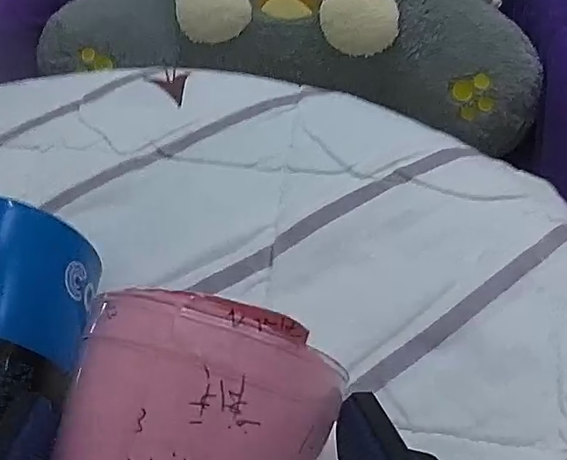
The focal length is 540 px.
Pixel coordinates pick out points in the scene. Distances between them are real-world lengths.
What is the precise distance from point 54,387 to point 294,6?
1.886ft

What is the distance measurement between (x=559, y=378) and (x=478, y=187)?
0.09 meters

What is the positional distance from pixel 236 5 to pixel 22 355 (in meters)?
0.57

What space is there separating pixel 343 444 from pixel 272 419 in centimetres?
2.2

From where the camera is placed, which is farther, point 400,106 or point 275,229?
point 400,106

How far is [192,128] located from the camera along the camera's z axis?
237mm

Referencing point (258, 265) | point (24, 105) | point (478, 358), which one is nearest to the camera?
point (478, 358)

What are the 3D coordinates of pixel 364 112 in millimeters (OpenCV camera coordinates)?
(38, -54, 247)

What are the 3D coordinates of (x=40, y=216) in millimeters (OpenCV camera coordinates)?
(-70, -5, 148)

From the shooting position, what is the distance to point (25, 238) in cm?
14.2

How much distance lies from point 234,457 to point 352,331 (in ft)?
0.32

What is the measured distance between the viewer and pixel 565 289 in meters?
0.19

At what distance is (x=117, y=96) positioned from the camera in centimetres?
25.3

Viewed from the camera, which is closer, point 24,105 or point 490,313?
point 490,313

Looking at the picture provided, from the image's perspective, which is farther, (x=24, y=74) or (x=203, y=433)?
(x=24, y=74)

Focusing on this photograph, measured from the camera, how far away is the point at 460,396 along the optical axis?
0.17 m

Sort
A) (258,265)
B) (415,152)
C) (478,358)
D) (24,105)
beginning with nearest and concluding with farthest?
(478,358) < (258,265) < (415,152) < (24,105)

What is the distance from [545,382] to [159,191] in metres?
0.16

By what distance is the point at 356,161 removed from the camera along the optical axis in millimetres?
224

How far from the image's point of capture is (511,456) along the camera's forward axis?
0.504ft

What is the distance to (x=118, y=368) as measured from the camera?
0.10 metres

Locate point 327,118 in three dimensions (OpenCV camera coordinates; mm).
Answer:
(20, -50, 241)

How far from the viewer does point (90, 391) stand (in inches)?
3.85
